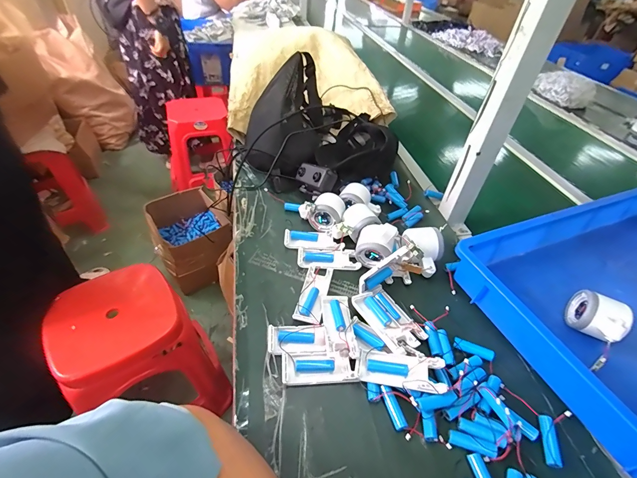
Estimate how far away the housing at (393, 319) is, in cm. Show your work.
Edges: (357, 294), (413, 353)
Physical size ≈ 11.6 cm
Size in the image = √((413 - 357)² + (353 - 294)²) = 81 px
Focal length ≈ 320 px
Depth = focal length · physical size / size in the image = 320 · 11.6 / 81 = 45.8 cm
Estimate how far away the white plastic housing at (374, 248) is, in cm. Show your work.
Edges: (370, 224), (370, 268)
Physical size ≈ 7.2 cm
Size in the image = 268 - 224 = 44 px
Depth = focal length · physical size / size in the image = 320 · 7.2 / 44 = 52.4 cm
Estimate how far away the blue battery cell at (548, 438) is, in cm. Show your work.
Edges: (544, 414), (554, 468)
Physical size ≈ 6.2 cm
Size in the image = √((554 - 544)² + (468 - 414)²) = 55 px
Depth = focal length · physical size / size in the image = 320 · 6.2 / 55 = 36.1 cm
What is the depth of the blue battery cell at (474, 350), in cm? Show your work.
Edges: (453, 342), (494, 357)
Physical size ≈ 6.0 cm
Size in the image = √((494 - 453)² + (357 - 342)²) = 44 px
Depth = focal length · physical size / size in the image = 320 · 6.0 / 44 = 43.6 cm
